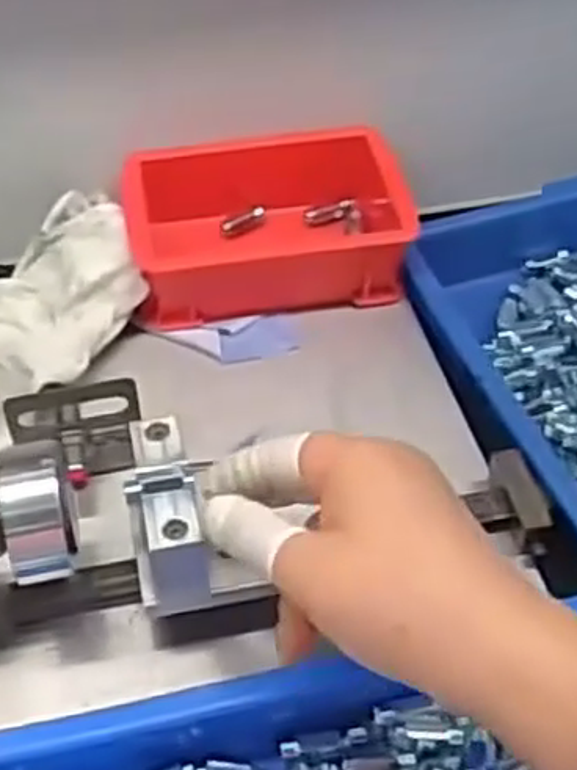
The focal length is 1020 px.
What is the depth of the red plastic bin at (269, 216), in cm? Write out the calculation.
Edge pixels: (128, 242), (417, 208)
Actual span ≈ 16.4 cm
Apparent span = √((417 - 128)² + (242 - 208)²) = 291 px
Depth = focal length × actual span / apparent span = 1020 × 16.4 / 291 = 57.5 cm
